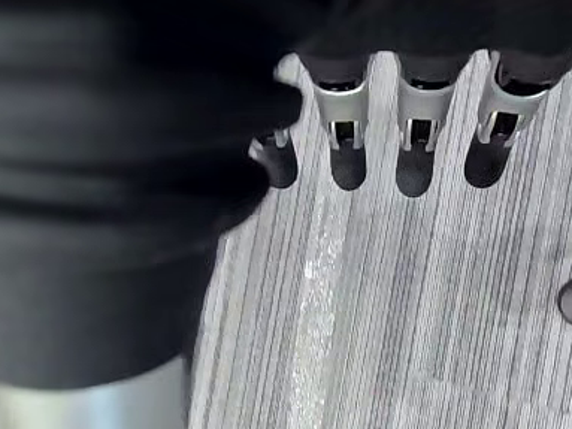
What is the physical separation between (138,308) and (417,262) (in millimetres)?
538

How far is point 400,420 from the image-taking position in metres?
0.550

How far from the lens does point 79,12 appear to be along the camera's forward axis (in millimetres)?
50

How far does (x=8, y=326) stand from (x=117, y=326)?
0.046ft

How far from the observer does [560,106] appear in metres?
0.523

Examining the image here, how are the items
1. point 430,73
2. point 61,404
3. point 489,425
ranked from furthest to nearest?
point 489,425, point 430,73, point 61,404

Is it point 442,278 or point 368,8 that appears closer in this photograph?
point 368,8

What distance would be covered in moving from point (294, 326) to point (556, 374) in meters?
0.339

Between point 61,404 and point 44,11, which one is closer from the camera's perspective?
point 44,11

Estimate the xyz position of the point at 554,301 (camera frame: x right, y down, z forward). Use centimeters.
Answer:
(31.6, 10.1, 49.3)

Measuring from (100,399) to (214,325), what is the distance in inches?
25.32

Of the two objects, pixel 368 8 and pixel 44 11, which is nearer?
pixel 44 11

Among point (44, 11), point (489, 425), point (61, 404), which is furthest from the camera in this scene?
point (489, 425)

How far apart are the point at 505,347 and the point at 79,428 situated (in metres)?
0.542

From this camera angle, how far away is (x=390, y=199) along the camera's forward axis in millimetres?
597

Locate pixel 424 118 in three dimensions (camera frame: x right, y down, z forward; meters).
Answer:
(0.043, -0.029, 0.139)

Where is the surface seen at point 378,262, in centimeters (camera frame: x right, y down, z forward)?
(12.4, 6.4, 59.2)

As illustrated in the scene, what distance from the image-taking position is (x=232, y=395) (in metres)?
0.664

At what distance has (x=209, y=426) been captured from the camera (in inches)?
26.50

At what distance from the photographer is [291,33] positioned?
0.065 metres

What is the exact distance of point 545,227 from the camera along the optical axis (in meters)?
0.509

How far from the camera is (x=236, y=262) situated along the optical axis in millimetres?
692

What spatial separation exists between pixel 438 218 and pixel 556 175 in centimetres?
14.6
